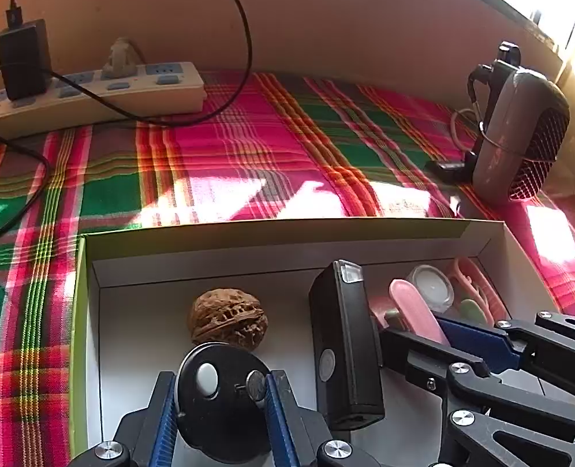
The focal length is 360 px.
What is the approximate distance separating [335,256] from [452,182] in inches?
7.60

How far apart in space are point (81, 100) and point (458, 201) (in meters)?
0.318

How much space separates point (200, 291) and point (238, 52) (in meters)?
0.328

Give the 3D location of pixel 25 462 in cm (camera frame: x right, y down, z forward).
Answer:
(-9.4, 8.2, 8.3)

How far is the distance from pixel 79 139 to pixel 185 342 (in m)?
0.192

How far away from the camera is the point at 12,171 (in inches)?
7.71

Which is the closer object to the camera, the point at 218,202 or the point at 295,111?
the point at 218,202

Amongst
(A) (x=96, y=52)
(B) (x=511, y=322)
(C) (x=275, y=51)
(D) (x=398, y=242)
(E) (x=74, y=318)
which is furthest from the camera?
(C) (x=275, y=51)

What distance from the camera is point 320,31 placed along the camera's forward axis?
38.5 cm

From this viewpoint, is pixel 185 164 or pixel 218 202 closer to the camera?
pixel 218 202

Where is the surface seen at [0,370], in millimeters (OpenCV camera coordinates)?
(-118, 54, 104)

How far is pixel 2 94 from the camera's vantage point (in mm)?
234

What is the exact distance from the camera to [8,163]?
20.2 centimetres

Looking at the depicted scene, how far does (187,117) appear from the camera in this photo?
0.909 ft

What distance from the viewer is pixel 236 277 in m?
0.163

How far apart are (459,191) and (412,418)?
8.82 inches

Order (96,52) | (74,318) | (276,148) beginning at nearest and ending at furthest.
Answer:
(74,318), (276,148), (96,52)

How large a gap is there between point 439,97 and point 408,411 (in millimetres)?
498

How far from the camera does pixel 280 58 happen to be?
1.308 ft

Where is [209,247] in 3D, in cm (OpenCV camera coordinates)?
(-3.3, 0.6, 14.7)

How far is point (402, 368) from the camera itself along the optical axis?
0.449 ft

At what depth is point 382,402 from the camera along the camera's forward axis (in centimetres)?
11.2

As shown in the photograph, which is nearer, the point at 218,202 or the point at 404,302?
the point at 404,302
